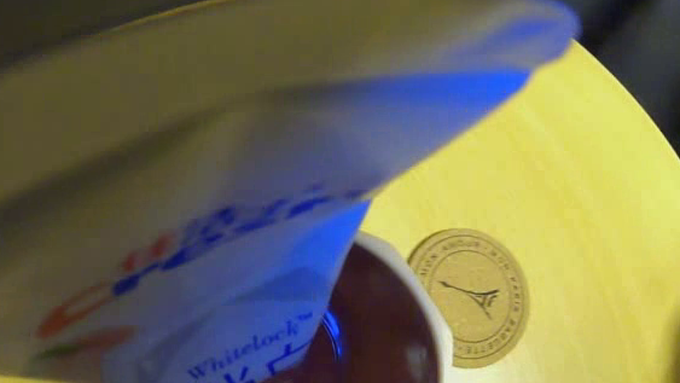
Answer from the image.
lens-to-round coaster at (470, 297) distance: 24.2 centimeters
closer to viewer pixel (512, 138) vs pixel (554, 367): pixel (554, 367)
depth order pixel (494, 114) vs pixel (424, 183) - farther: pixel (494, 114)
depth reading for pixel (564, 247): 28.8 centimeters
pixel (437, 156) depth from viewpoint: 29.1 centimeters
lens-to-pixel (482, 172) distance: 29.6 centimeters
